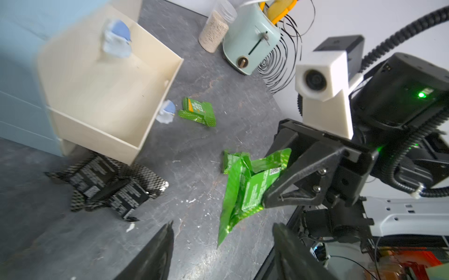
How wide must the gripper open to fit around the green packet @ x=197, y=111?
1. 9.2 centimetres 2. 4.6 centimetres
2
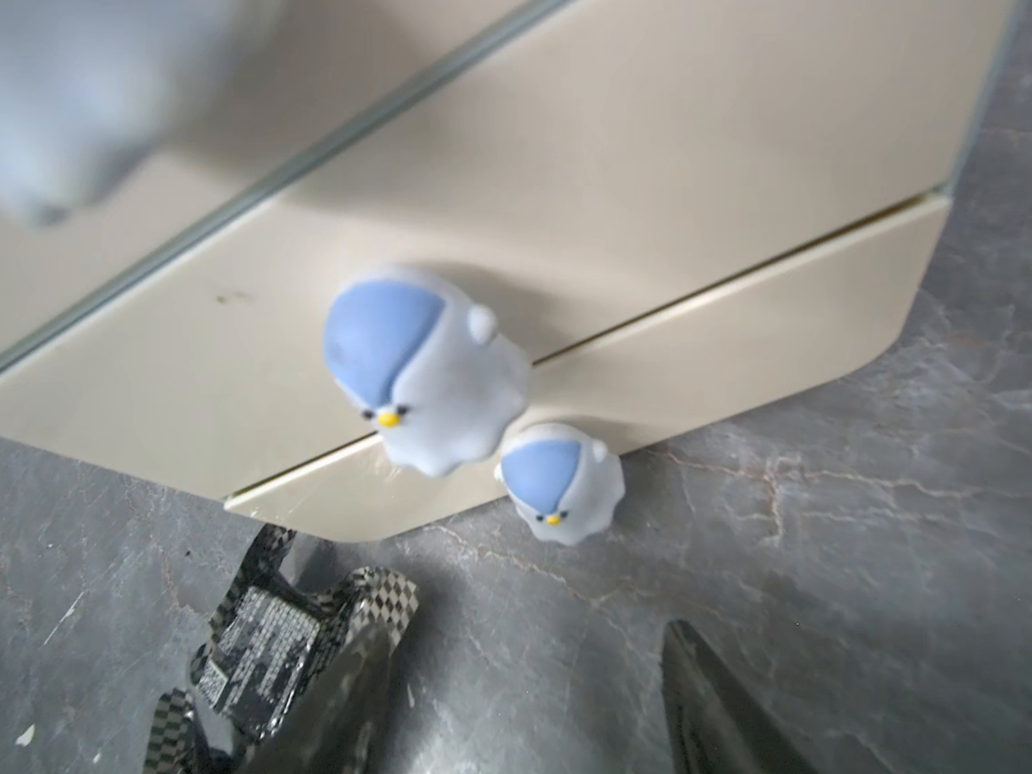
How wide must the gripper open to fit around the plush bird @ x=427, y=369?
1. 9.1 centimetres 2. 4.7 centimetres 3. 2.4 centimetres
3
